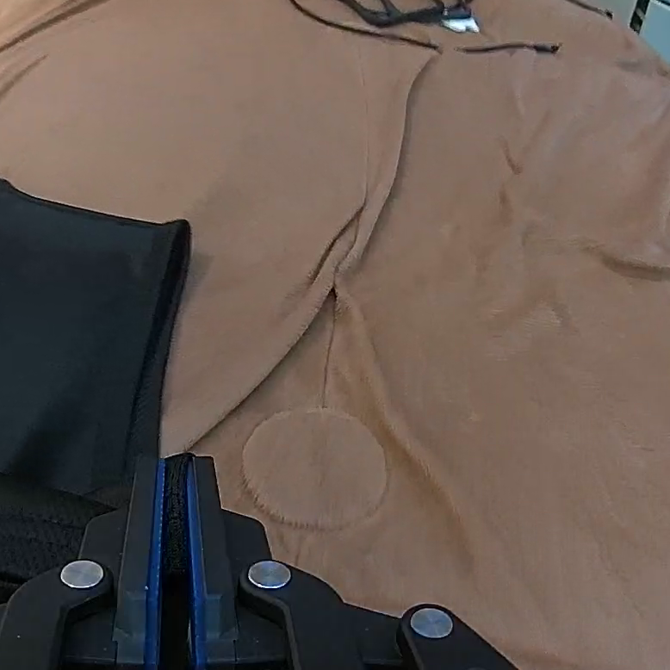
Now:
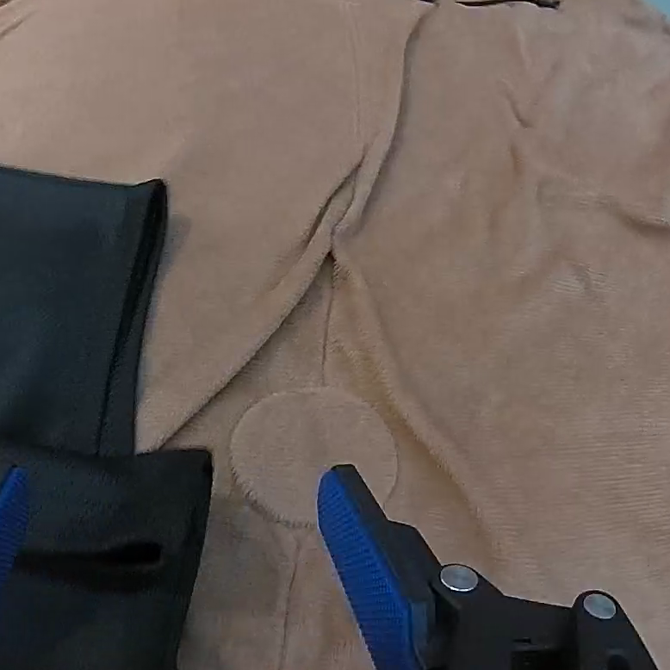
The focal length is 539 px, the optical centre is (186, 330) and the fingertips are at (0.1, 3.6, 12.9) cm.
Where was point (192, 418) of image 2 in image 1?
[212, 429]
